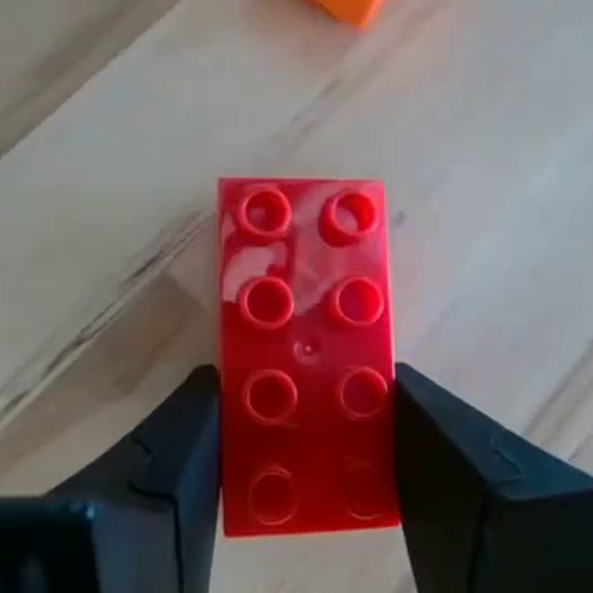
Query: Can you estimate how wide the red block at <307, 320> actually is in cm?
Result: 2.9 cm
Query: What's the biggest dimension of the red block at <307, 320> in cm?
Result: 5.9 cm
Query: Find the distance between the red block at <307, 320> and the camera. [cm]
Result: 9.1 cm
